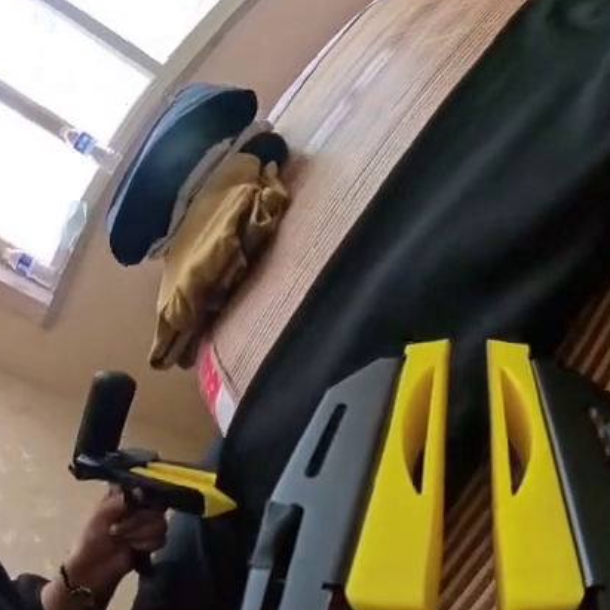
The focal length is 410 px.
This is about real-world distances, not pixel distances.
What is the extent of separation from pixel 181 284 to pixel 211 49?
4.082ft

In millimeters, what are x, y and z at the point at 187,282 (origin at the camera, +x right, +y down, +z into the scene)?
(-163, -32, 588)

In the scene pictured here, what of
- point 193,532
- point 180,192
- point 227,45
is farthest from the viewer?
point 227,45

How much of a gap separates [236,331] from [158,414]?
1462mm

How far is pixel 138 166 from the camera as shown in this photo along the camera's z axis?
72.4 cm

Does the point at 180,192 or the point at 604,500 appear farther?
the point at 180,192

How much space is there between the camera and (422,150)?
33.1 centimetres

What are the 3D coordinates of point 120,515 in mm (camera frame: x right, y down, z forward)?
(-216, 212, 414)

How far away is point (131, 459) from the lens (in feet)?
1.359

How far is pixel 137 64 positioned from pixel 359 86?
1.320m

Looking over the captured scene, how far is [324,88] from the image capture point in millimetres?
835

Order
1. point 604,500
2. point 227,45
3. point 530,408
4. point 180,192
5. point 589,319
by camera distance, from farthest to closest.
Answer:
point 227,45, point 180,192, point 589,319, point 530,408, point 604,500

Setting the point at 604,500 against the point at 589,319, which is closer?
the point at 604,500

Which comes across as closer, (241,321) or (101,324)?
(241,321)

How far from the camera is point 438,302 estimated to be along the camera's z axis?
229mm

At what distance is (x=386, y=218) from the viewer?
323 mm

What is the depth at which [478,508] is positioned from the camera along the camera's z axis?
176 millimetres

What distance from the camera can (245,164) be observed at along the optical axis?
2.281 feet

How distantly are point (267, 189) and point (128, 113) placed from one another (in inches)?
52.28

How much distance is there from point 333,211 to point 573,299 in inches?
12.62

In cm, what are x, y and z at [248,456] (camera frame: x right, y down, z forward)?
(-5.5, 12.8, 35.8)

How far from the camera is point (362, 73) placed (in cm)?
68.1

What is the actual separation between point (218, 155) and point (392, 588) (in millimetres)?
784
